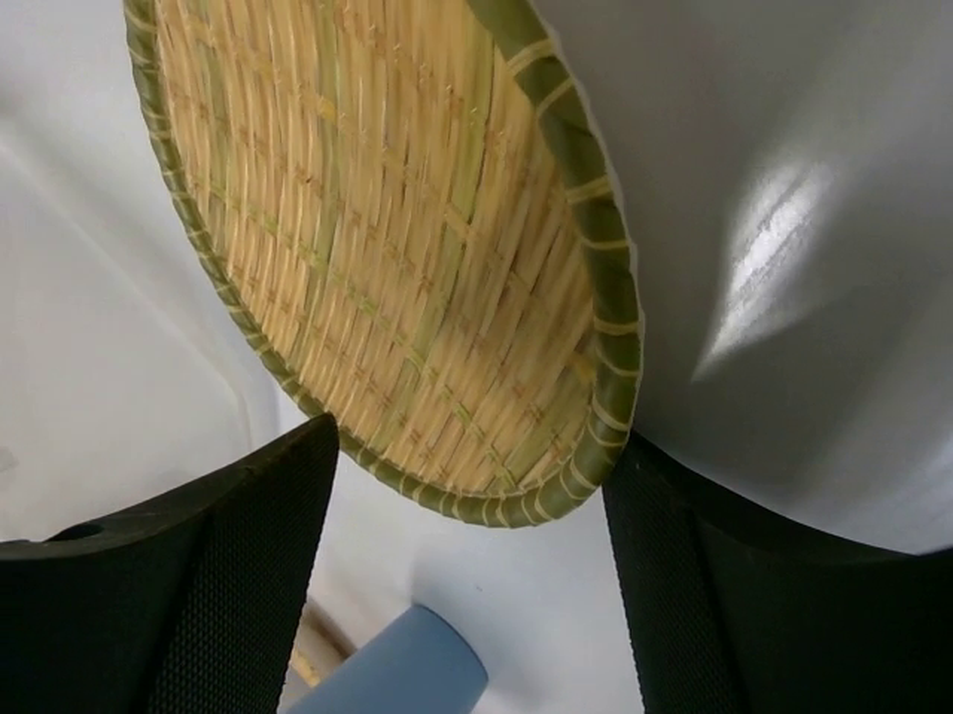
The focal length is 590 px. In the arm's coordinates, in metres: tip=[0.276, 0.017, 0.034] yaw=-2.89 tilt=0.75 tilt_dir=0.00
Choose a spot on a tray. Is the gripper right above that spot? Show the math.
Tray: pixel (387, 253)
Where the gripper would land: (495, 405)
Offset right in the picture ~ -0.043 m
Offset up in the picture ~ 0.027 m
Picture right, in the arm's axes = (cos(yaw), sin(yaw)) = (cos(-2.89), sin(-2.89)) = (-0.969, -0.249)
Picture up, in the arm's axes = (-sin(yaw), cos(yaw)) = (0.249, -0.969)
Move = offset right * picture right + offset up * picture up = -0.043 * (-0.969, -0.249) + 0.027 * (0.249, -0.969) = (0.048, -0.015) m
Goal = tip + move = (0.276, 0.017) + (0.048, -0.015) = (0.324, 0.002) m
Distance to move = sqrt(0.048**2 + (-0.015)**2) = 0.050 m
Lined up (within 0.02 m)? 0.050 >= 0.02, so no
